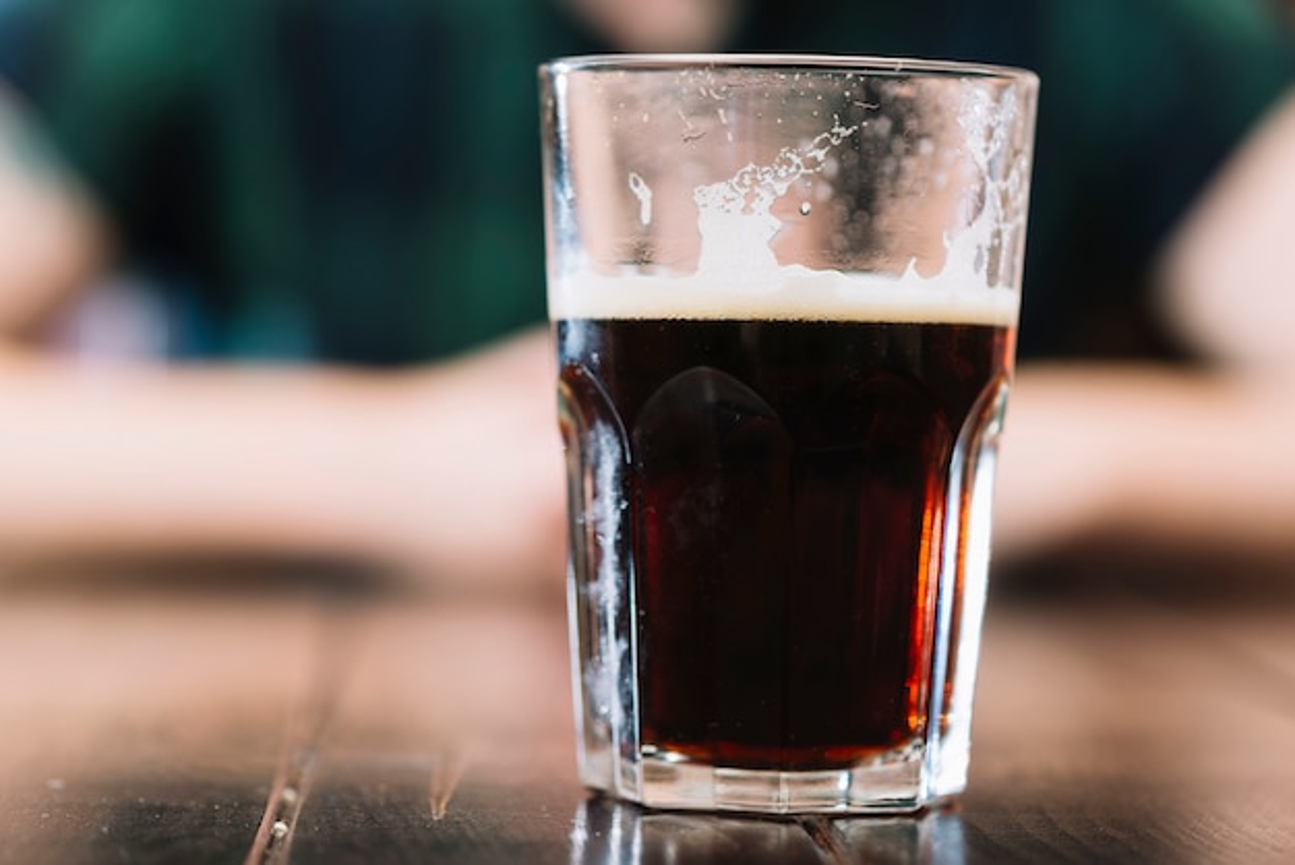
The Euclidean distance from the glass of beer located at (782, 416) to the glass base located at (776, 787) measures 6.8 cm.
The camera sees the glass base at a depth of 50.0 cm.
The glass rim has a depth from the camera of 49.2 cm.
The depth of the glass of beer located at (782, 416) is 50.2 cm.
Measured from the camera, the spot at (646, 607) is 51.5 cm away.
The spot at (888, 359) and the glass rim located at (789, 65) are 5.8 cm apart.
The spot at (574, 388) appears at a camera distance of 53.8 cm.
